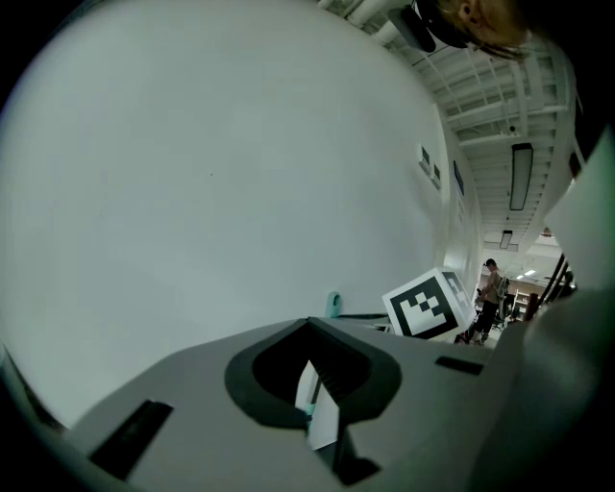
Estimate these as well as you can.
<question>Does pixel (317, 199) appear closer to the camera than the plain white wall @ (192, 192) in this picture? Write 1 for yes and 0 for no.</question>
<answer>0</answer>
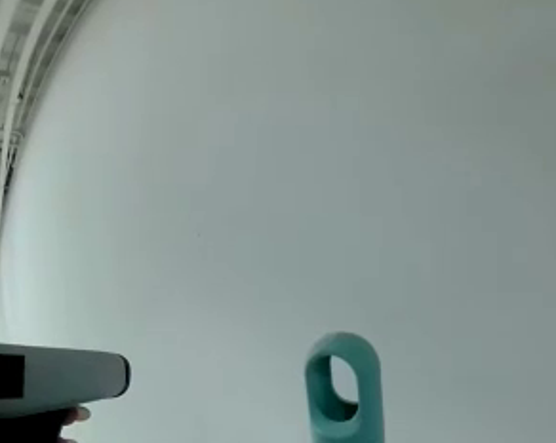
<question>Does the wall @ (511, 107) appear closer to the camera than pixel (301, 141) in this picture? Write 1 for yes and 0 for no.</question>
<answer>1</answer>
